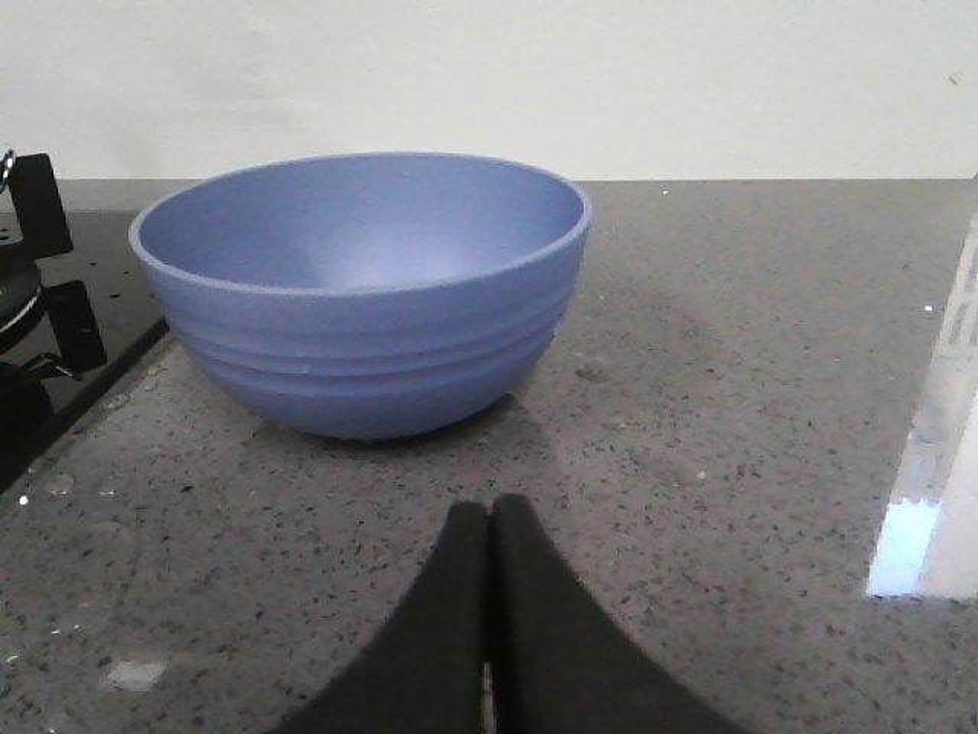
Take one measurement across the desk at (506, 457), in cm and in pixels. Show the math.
True span ≈ 27.8 cm
Endpoints: (61, 457), (897, 457)
Span in pixels = 897 − 61 = 836 px
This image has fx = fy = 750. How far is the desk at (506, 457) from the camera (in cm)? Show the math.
Distance from the camera = focal length × true span / span in pixels = 750 × 27.8 / 836 = 24.9 cm
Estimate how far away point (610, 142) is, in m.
0.542
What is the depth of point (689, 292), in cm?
37.0
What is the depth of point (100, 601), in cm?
19.7
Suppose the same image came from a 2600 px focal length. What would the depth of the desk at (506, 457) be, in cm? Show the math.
Distance from the camera = focal length × true span / span in pixels = 2600 × 27.8 / 836 = 86.5 cm
